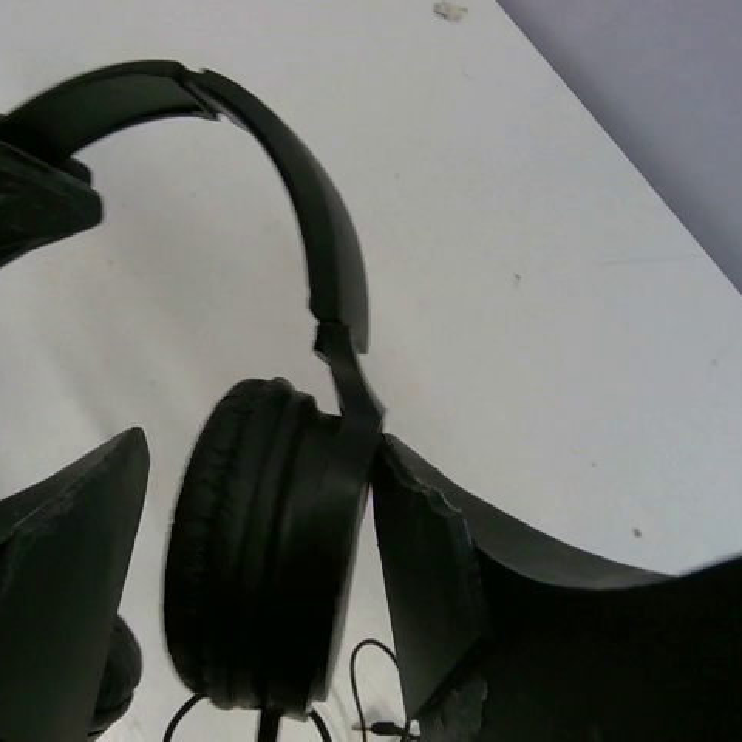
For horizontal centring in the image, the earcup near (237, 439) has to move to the right.
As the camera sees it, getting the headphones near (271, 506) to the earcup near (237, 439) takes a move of 0.7cm to the left, 1.2cm up and 0.5cm forward.
